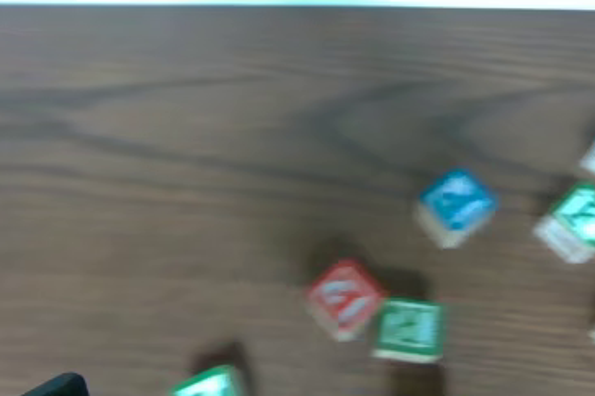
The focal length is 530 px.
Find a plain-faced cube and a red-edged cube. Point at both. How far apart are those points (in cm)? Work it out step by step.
Plain-faced cube: at (456, 207), depth ≈ 29.7 cm
Red-edged cube: at (347, 297), depth ≈ 28.1 cm
Difference across the image ≈ 7.8 cm
Depth difference = 29.7 - 28.1 = 1.6 cm
Distance = sqrt(difference across the image^2 + depth difference^2) = sqrt(7.8^2 + 1.6^2) = 8.0 cm
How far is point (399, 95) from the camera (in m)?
0.36
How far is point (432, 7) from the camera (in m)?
0.39
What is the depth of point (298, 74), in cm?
37.1
